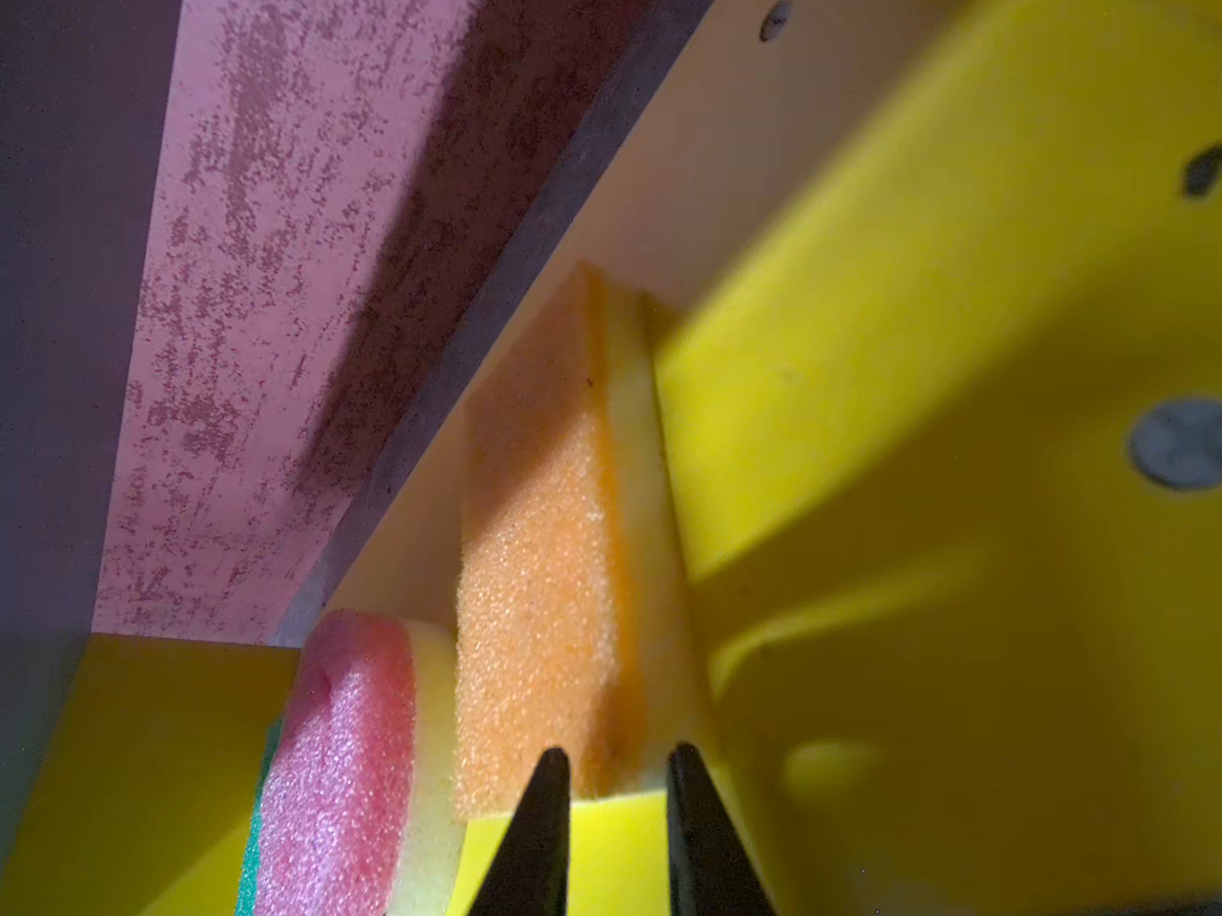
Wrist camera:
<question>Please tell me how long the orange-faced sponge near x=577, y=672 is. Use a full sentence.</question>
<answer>The longest measurement of the orange-faced sponge near x=577, y=672 is around 11.2 centimeters.</answer>
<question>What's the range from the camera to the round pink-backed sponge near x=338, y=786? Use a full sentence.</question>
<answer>The depth of the round pink-backed sponge near x=338, y=786 is 15.6 centimeters.</answer>
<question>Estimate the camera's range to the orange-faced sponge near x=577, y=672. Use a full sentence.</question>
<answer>Looking through the camera, the orange-faced sponge near x=577, y=672 is about 11.1 centimeters away.</answer>
